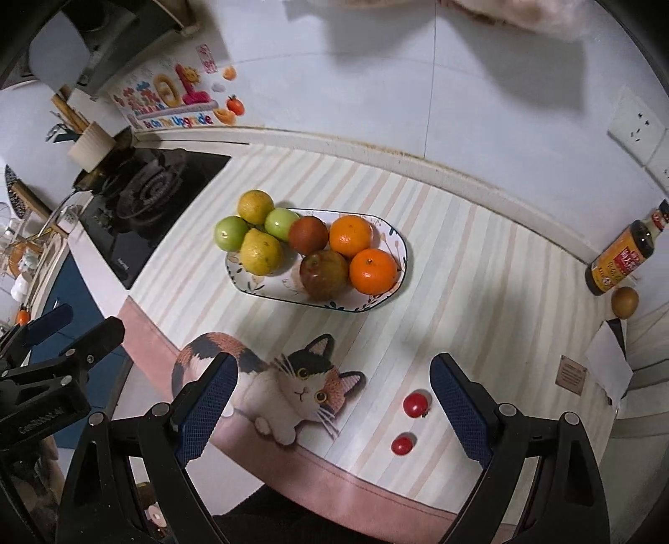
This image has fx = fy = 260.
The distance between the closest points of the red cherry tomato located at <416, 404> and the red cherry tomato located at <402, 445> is 1 in.
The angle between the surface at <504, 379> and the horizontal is 0 deg.
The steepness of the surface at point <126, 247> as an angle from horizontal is 0 deg.
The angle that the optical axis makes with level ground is 62 deg.
